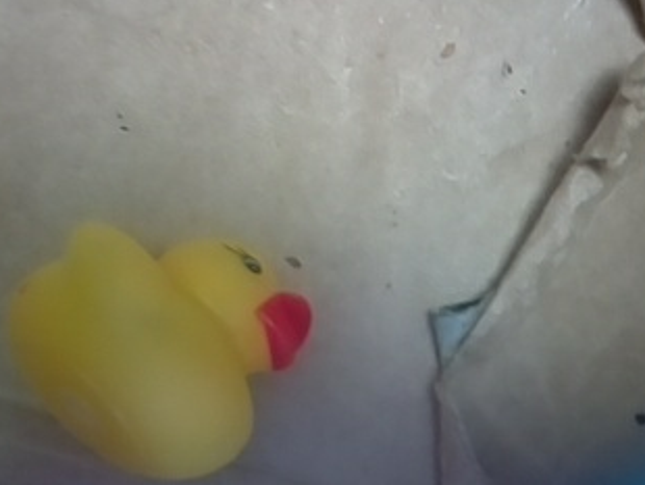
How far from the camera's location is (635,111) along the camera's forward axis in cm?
8.8

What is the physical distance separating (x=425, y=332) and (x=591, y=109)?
40 millimetres

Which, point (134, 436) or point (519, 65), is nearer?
point (134, 436)

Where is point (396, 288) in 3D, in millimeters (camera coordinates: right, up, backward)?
(11, -7, -99)

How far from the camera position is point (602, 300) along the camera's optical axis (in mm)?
101

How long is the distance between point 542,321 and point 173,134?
0.059 metres

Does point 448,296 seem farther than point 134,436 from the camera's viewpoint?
Yes

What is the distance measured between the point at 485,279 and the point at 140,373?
52 millimetres

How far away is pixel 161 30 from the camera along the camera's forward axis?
92 millimetres

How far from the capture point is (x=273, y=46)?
94mm

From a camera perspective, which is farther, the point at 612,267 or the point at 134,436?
the point at 612,267

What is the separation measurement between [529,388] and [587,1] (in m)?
0.057

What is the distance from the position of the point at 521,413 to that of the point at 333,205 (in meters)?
0.042

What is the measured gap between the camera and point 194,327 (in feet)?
0.249

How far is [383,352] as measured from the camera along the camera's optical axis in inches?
3.94

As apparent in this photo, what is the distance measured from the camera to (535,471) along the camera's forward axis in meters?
0.103

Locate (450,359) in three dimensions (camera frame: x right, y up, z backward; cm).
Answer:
(1.9, -1.7, -9.9)

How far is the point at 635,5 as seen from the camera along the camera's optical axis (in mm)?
97

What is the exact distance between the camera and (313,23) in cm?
9.4

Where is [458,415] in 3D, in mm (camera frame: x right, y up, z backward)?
(20, -26, -101)
